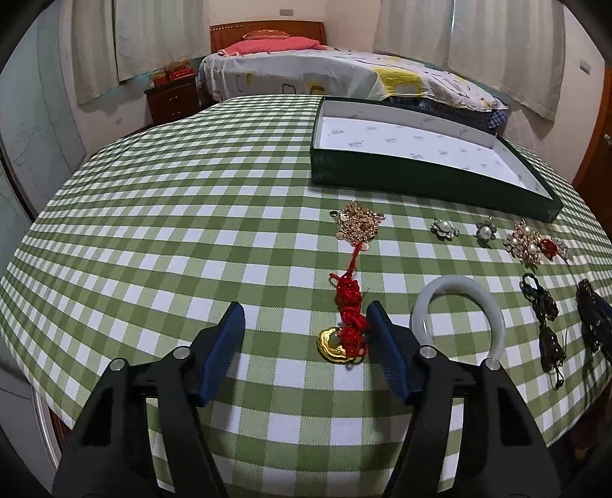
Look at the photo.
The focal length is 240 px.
**Question:** Estimate the true distance between point <271, 80> and point <458, 296>. Use mm.
**Answer:** 1079 millimeters

**Question:** Say the depth of point <381, 253>. Use mm.
**Answer:** 156 millimeters

**Question:** If I'm looking through this camera, how far away is point <271, 80> (mm)?
**Answer:** 845 millimeters

**Question:** Report the depth value at point <227, 259>. Use mm.
**Answer:** 152 millimeters

**Question:** Camera distance of point <356, 101> (mm)?
**Answer:** 316 millimeters

